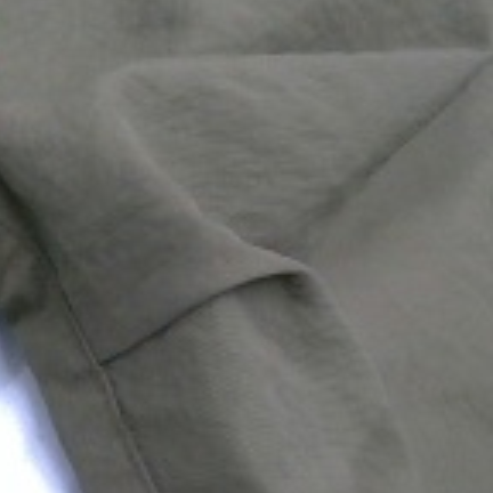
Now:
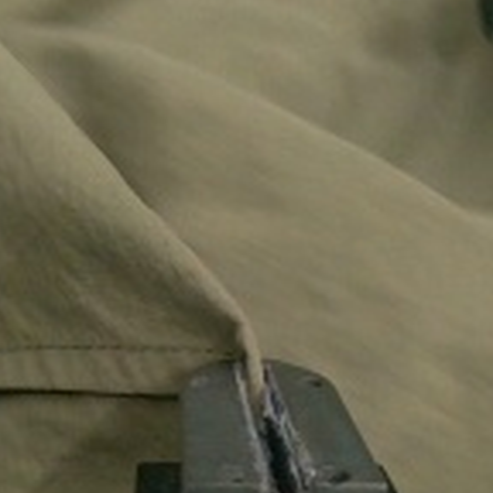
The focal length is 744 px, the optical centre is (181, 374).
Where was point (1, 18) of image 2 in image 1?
out of view
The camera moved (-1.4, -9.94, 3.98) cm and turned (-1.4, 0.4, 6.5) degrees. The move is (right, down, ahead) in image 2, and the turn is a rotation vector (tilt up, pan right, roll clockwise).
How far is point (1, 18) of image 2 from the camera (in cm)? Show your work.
Same point in image 1: out of view, so can't triangulate
Depth ≈ 22.0 cm
